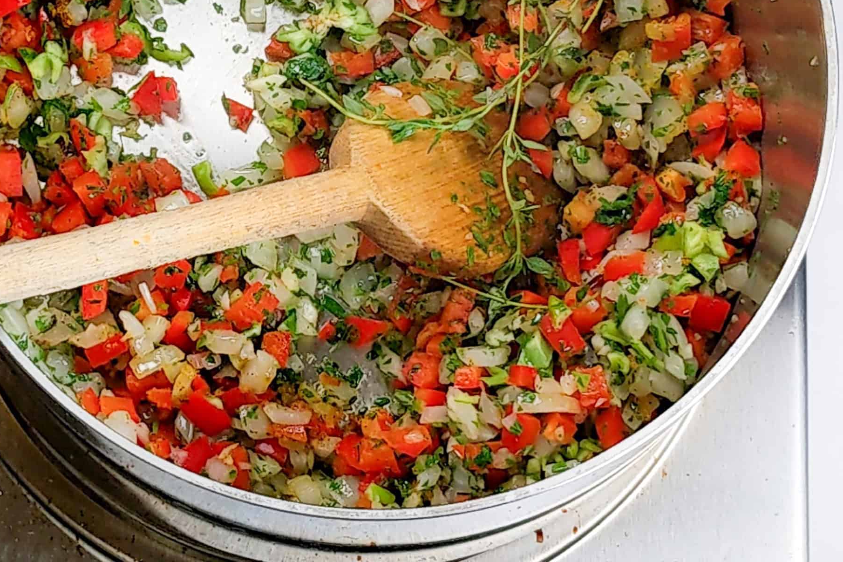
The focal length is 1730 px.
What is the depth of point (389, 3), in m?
0.472
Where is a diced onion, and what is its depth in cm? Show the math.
Position in the image: (547, 404)
Edges: (513, 405), (580, 404)
Span in pixels = sqrt((580 - 513)^2 + (405 - 404)^2) = 67 px
True span: about 1.6 cm
Depth = focal length * true span / span in pixels = 1730 * 1.6 / 67 = 41.3 cm
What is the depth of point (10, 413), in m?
0.440
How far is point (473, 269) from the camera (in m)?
0.448
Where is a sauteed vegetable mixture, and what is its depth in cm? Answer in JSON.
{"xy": [377, 8], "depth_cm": 47.2}
